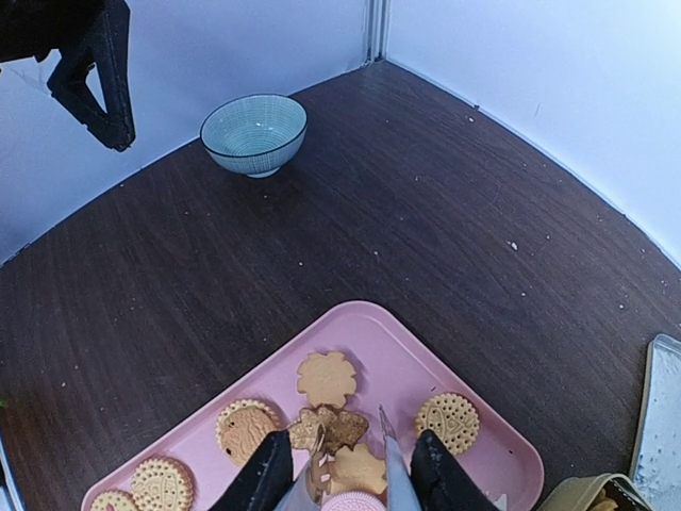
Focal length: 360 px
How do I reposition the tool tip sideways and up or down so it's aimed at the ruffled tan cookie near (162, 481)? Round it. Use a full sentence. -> In the wrist camera view, aligning the jaws with the ruffled tan cookie near (162, 481) takes a move of 0.13 meters to the left and 0.14 meters down.
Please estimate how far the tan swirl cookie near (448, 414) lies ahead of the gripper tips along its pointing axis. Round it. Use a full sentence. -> Depth-wise, along the approach, the tan swirl cookie near (448, 414) lies in front of the fingers by 0.11 meters.
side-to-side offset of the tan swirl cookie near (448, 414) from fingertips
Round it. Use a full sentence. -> Measured sideways from the fingers, the position of the tan swirl cookie near (448, 414) is 0.07 meters to the right.
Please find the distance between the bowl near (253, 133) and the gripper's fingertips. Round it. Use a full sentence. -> Right now, the bowl near (253, 133) is 0.36 meters from the gripper tips.
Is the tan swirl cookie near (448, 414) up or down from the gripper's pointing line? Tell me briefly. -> You'd move down.
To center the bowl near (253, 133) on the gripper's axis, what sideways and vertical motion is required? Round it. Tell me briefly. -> You'd move 0.11 meters to the left and 0.06 meters up.
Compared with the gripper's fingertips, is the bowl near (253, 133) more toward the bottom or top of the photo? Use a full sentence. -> The bowl near (253, 133) is closer to the top edge than the gripper's fingertips.
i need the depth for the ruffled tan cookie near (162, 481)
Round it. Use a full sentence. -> Measured from the camera, the ruffled tan cookie near (162, 481) is 0.20 meters away.
